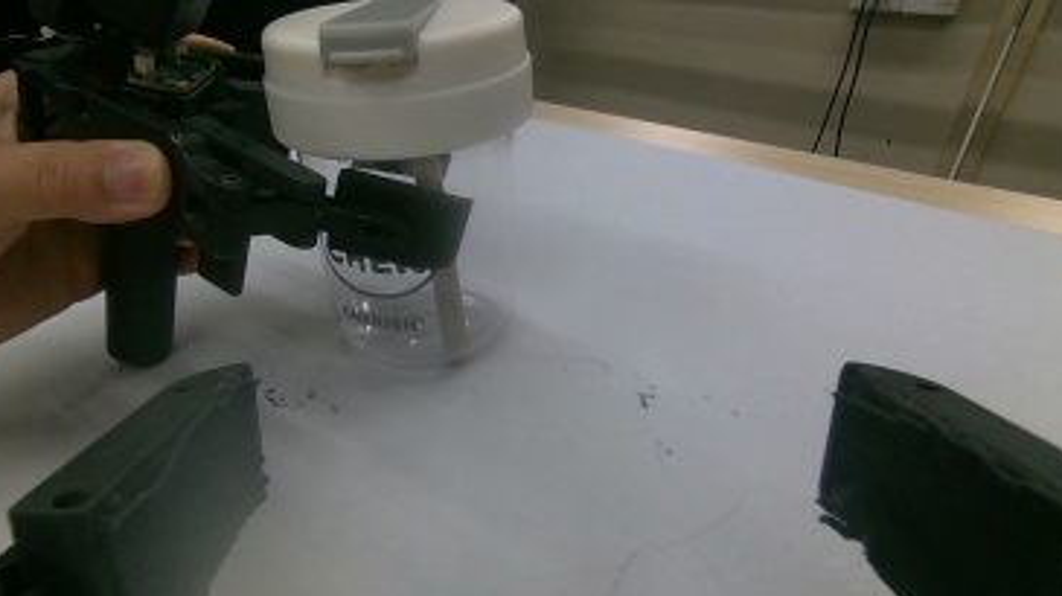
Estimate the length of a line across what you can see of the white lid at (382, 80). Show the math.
Real span ≈ 7.5 cm
Edges: (267, 84), (531, 76)
Span in the image = sqrt((531 - 267)^2 + (84 - 76)^2) = 264 px
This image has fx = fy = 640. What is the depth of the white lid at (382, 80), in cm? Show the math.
Distance = focal length * real span / span in the image = 640 * 7.5 / 264 = 18.2 cm
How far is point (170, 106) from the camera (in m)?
0.177
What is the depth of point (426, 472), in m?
0.195
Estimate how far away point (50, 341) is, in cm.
26.0
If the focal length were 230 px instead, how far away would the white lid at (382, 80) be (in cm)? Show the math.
Distance = focal length * real span / span in the image = 230 * 7.5 / 264 = 6.5 cm
